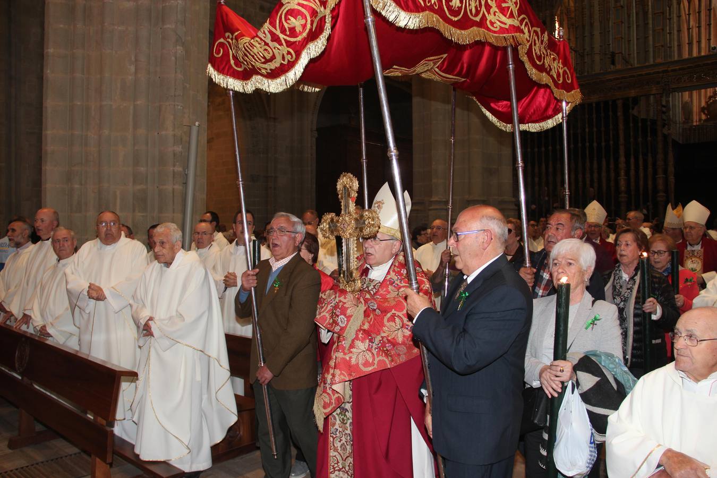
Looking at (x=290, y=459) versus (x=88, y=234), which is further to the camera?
(x=88, y=234)

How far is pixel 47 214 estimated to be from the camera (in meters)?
5.84

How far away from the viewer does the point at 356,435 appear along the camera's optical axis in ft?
10.6

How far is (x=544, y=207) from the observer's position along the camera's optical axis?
12.1 m

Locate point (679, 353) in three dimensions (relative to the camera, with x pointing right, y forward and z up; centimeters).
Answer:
(117, 215, -42)

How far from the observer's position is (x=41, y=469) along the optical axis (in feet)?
14.0

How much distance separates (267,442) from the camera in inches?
148

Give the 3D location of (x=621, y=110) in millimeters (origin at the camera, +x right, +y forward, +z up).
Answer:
(5067, 11336, 2475)

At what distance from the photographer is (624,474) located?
7.01ft

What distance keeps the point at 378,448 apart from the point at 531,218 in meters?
10.3

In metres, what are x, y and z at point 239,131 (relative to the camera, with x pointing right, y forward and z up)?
(-2.96, 14.65, 2.67)

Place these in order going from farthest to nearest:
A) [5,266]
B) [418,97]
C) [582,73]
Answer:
1. [582,73]
2. [418,97]
3. [5,266]

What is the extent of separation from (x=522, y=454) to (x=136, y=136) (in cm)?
521

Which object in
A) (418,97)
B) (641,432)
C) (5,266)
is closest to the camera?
(641,432)

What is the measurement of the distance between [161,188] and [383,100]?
15.4 feet

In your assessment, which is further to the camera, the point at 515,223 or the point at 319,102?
the point at 319,102

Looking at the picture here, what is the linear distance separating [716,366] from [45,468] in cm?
435

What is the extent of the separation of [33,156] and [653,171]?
1202 cm

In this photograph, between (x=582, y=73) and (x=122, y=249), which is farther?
(x=582, y=73)

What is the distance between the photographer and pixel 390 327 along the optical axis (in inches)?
120

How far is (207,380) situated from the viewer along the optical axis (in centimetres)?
414

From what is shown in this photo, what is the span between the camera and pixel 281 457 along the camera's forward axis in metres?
3.65

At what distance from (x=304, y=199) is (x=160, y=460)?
1131 cm
